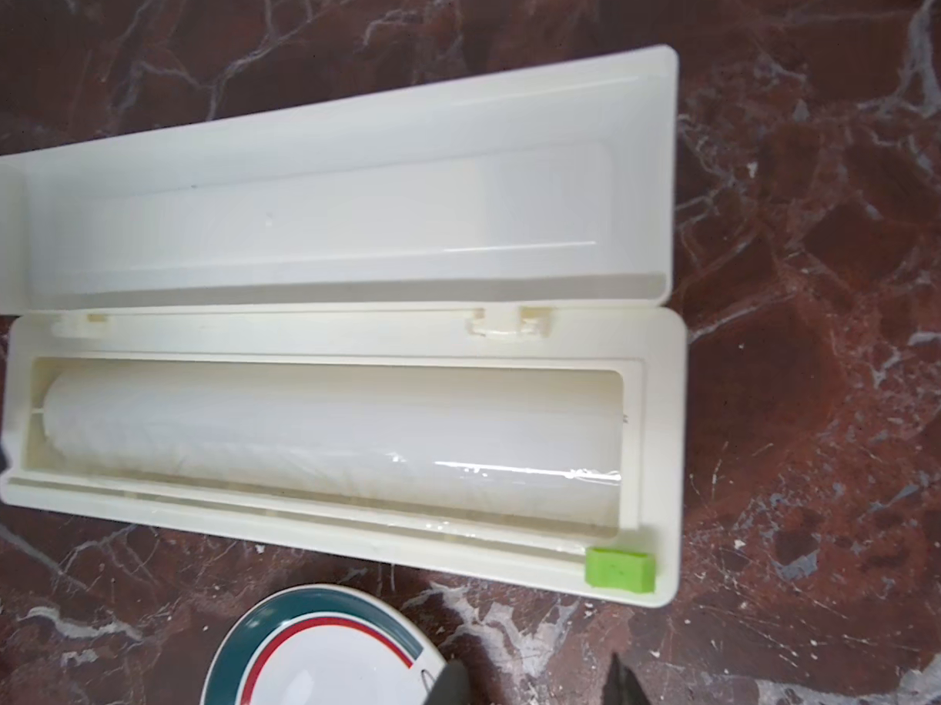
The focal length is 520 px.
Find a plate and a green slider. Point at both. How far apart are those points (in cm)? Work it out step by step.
Plate: at (326, 670), depth ≈ 29.1 cm
Green slider: at (613, 568), depth ≈ 16.5 cm
Offset across the image ≈ 16.9 cm
Depth offset = 29.1 - 16.5 = 12.6 cm
Total distance = √(offset across the image² + depth offset²) = √(16.9² + 12.6²) = 21.1 cm
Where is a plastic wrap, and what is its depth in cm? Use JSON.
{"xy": [500, 442], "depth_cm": 18.9}
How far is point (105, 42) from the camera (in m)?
0.373
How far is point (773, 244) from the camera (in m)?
0.232
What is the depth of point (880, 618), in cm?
21.5
